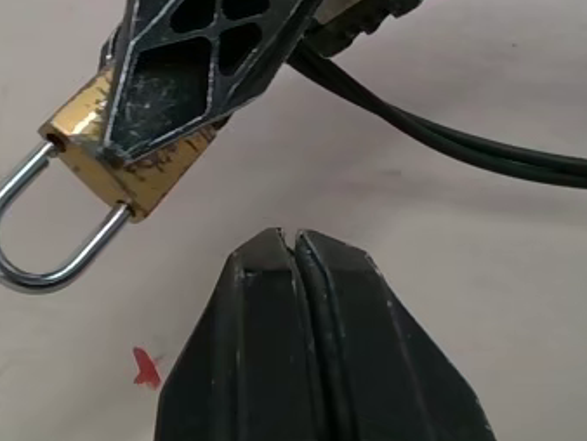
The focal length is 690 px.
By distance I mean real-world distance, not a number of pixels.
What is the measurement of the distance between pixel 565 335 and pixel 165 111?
138 mm

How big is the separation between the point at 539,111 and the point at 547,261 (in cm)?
9.2

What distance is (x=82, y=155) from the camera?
0.100m

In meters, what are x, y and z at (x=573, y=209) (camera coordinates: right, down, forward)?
(0.092, -0.004, 0.232)

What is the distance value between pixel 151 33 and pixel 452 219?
0.492 feet

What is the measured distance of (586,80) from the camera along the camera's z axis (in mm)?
307

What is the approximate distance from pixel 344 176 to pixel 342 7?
10.5 centimetres

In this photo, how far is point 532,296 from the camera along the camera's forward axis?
20.2cm

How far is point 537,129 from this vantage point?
27.2 cm

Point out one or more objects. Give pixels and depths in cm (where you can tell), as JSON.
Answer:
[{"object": "small yellow-brass block padlock", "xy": [151, 177], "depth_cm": 10.8}, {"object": "silvery U-shaped shackle", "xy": [33, 236]}]

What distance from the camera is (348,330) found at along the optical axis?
0.232 feet

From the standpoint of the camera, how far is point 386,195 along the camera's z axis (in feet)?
0.778

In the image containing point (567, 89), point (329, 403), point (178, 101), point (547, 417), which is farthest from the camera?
point (567, 89)

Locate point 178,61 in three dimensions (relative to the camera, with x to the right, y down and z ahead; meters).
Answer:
(-0.018, -0.025, 0.104)

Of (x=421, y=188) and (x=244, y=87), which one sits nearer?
(x=244, y=87)

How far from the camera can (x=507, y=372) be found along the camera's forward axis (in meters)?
0.182

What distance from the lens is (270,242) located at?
88 millimetres

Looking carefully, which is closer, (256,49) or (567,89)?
(256,49)
